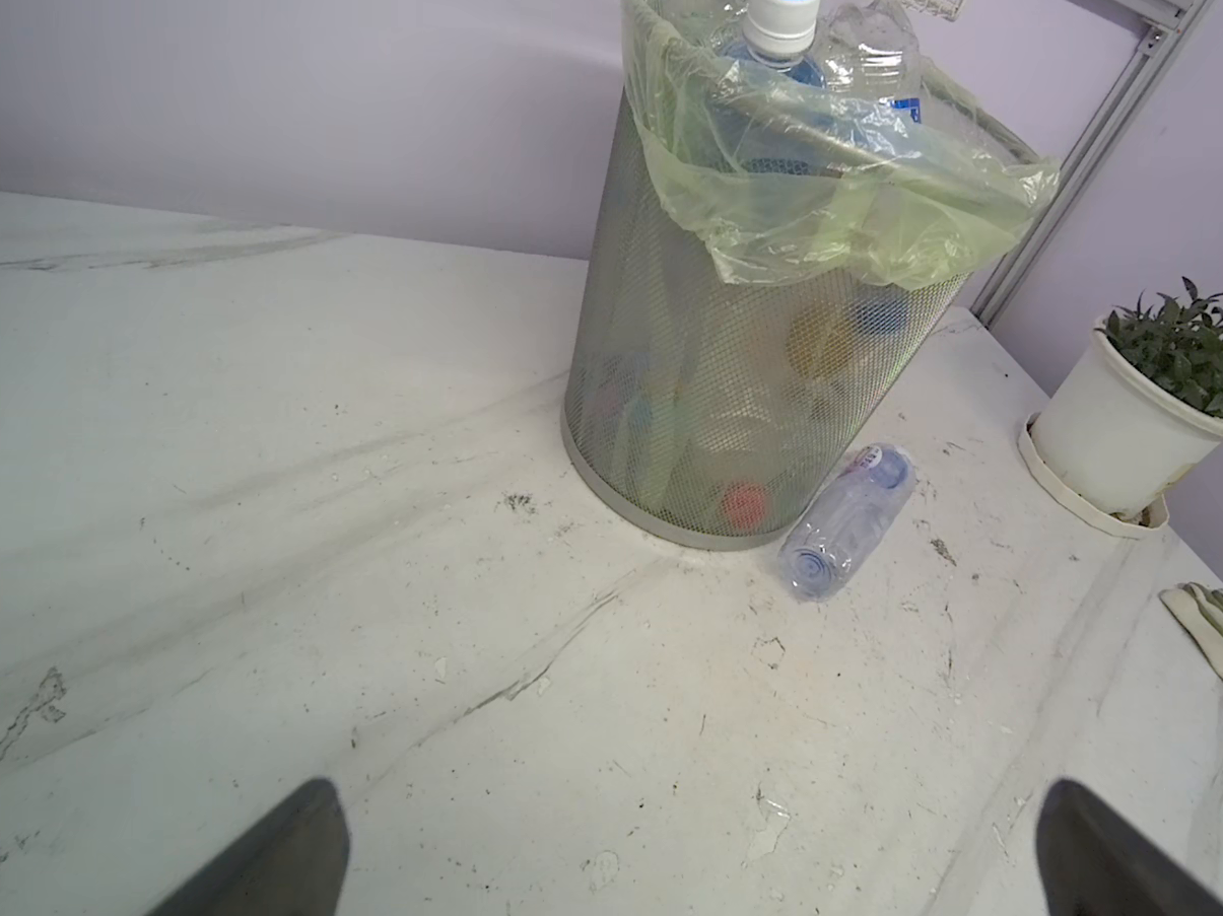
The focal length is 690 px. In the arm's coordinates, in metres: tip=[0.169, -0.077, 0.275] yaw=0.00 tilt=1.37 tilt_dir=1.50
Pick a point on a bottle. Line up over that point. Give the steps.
Bottle: pixel (847, 519)
Where the gripper would land: below the image
Offset right in the image ≈ 0.188 m
Offset up in the image ≈ 0.300 m
Image right, in the arm's axes = (cos(yaw), sin(yaw)) = (cos(0.00), sin(0.00)) = (1.000, 0.000)
Image up, in the arm's axes = (-sin(yaw), cos(yaw)) = (0.000, 1.000)
Move = offset right × image right + offset up × image up = 0.188 × (1.000, 0.000) + 0.300 × (0.000, 1.000) = (0.188, 0.300) m
Target = tip + move = (0.169, -0.077) + (0.188, 0.300) = (0.357, 0.223) m
Length of the move = √(0.188² + 0.300²) = 0.354 m
Already lined up (within 0.02 m)? 0.354 ≥ 0.02, so no
